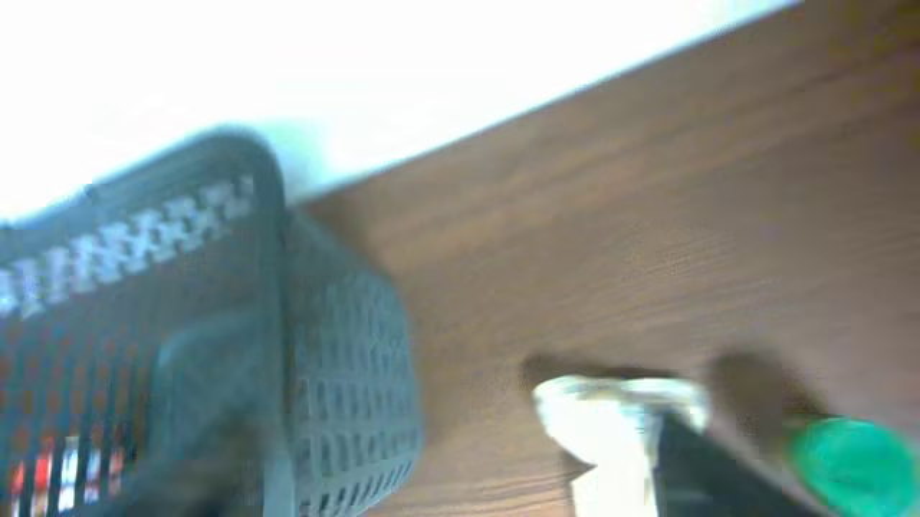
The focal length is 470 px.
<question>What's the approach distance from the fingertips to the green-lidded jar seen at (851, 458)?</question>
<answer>It's 6.0 inches.</answer>
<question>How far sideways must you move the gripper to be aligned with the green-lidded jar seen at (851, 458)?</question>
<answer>10.3 inches right to line up with the green-lidded jar seen at (851, 458).</answer>
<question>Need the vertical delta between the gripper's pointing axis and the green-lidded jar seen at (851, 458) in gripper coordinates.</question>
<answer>You need 7.0 inches down.</answer>
